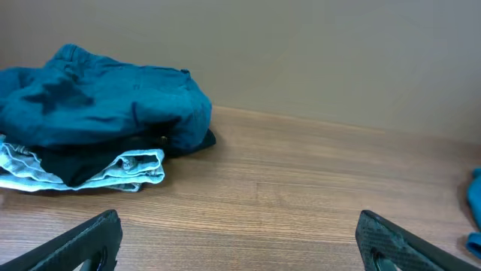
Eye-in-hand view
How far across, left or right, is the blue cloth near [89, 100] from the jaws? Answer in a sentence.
The lateral offset of the blue cloth near [89, 100] from the gripper fingertips is 7.8 inches left.
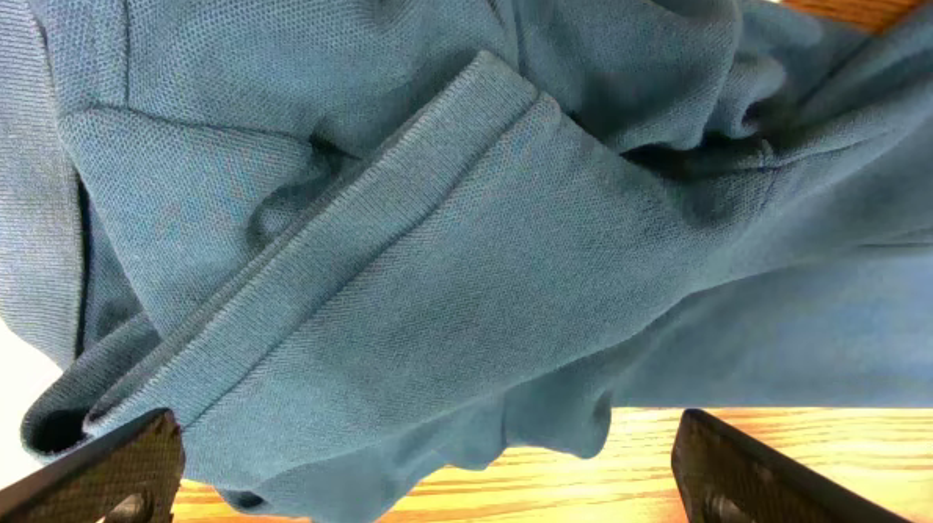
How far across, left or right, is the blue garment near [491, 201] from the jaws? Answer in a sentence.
The lateral offset of the blue garment from the gripper fingertips is 0.8 inches right.
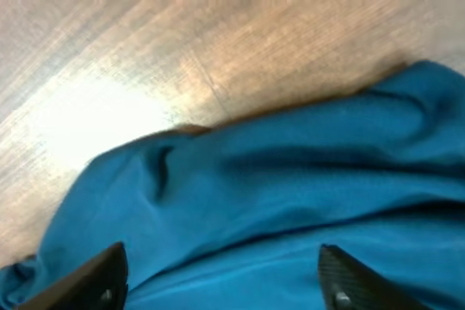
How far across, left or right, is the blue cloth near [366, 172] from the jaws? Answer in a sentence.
The lateral offset of the blue cloth from the gripper fingertips is 3.6 inches right.
